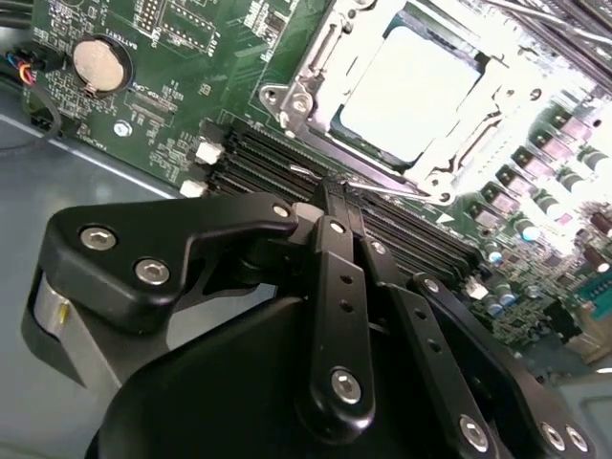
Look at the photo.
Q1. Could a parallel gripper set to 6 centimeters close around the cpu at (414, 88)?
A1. yes

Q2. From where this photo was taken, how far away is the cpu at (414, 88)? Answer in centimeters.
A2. The cpu at (414, 88) is at a depth of 14.8 centimeters.

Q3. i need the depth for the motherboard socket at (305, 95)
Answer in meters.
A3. The distance from the camera to the motherboard socket at (305, 95) is 0.154 meters.

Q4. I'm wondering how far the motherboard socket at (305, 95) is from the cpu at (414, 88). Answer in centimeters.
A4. The cpu at (414, 88) and the motherboard socket at (305, 95) sit about 4.3 centimeters from each other.

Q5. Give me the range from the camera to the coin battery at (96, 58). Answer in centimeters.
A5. Seen from the camera, the coin battery at (96, 58) lies at a depth of 15.0 centimeters.

